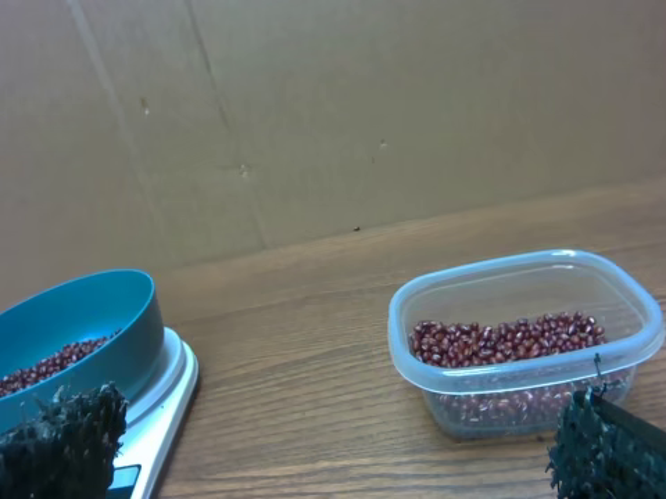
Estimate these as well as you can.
In the depth comparison of the point at (x=466, y=197) and the point at (x=487, y=467), the closer one is the point at (x=487, y=467).
In the depth comparison of the point at (x=97, y=121) and the point at (x=622, y=218), the closer one is the point at (x=622, y=218).
Straight-line distance, the point at (x=466, y=197) to the point at (x=97, y=121): 498 millimetres.
The point at (x=264, y=255) appears at a camera distance of 633 millimetres.
Looking through the camera, the point at (x=455, y=182) is about 600 millimetres away.
